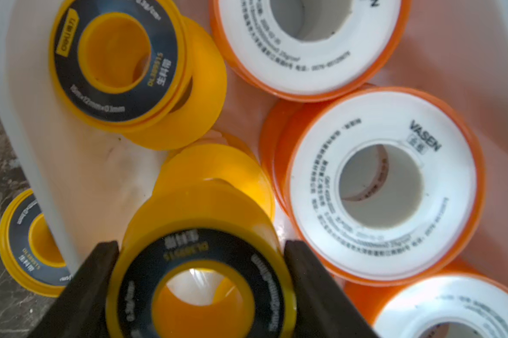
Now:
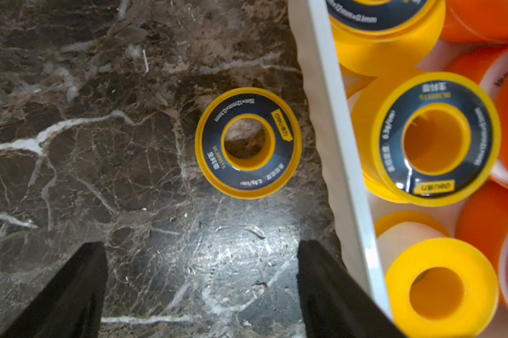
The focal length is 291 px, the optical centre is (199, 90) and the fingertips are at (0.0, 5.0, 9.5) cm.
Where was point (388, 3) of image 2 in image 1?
[133, 89]
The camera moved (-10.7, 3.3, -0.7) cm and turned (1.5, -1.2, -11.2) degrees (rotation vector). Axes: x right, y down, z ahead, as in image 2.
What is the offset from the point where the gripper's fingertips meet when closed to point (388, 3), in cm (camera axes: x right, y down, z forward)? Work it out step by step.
Match in image 1: (133, 89)
Lens distortion: small
Without the rotation = (133, 89) rotated by (-1.5, 1.2, 11.2) degrees = (140, 84)
Shift in x = 140 - 388 = -248 px
Pixels from centre = 140 - 199 = -59 px
Depth = (focal length * move right - pixels from centre * move ahead) / shift = (291 * (-10.7) - (-59) * (-0.7)) / (-248) = (-3113.7 - 41.3) / (-248) = -3155 / (-248) = 12.7 cm
Right of the camera: about 8.3 cm
Down from the camera: about -3.6 cm
Offset = (right, down, depth) - fingertips = (8.3, -3.6, 12.7) - (0.0, 5.0, 9.5) = (8.3, -8.6, 3.2) cm
Would the fingertips close on that exact spot? no
